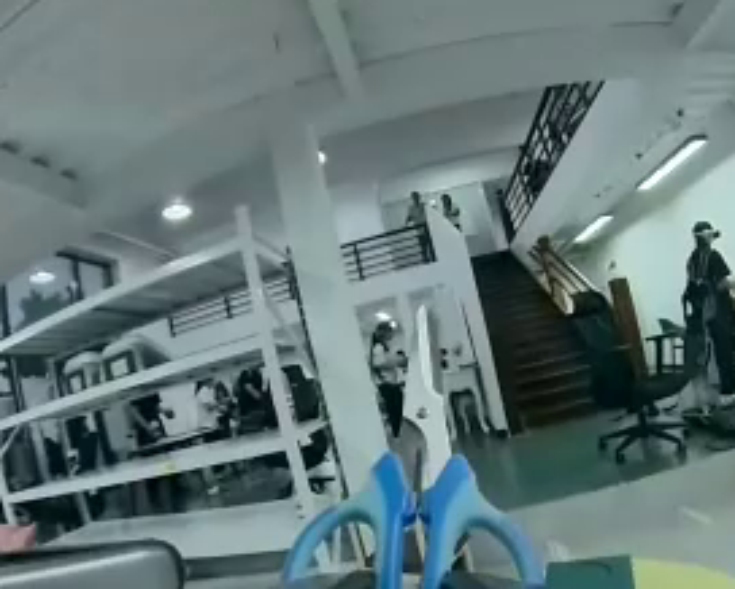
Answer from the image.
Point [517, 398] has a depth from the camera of 12.1 feet.
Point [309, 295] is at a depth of 6.8 feet.
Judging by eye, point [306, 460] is 10.0 feet from the camera.
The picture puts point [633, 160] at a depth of 12.2 feet.
